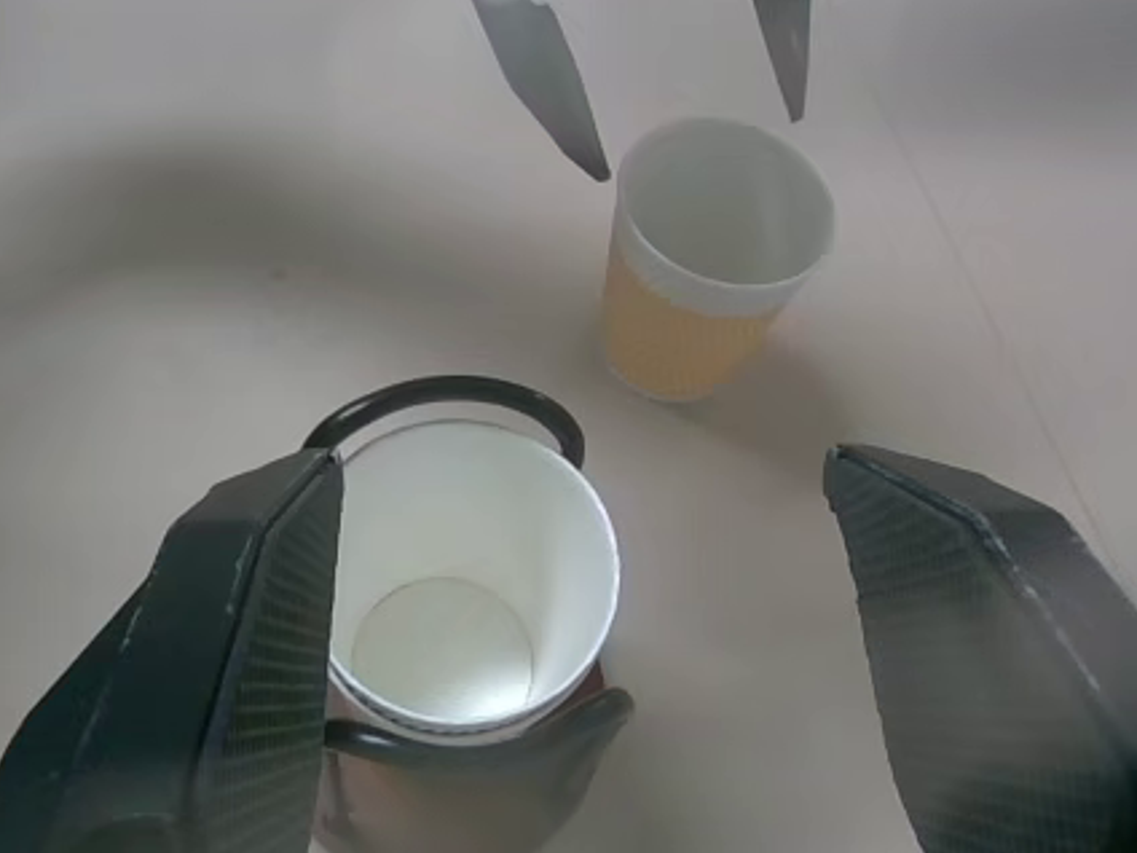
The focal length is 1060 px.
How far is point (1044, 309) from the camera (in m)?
0.438
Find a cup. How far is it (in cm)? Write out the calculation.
Position in the image: (722, 221)
Edges: (702, 394), (735, 125)
Size in pixels = √((735 − 702)² + (394 − 125)²) = 271 px
Physical size ≈ 9.5 cm
Distance from the camera = focal length × physical size ÷ size in pixels = 1060 × 9.5 ÷ 271 = 37.2 cm
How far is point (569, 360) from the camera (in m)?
0.401
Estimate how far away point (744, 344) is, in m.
0.359
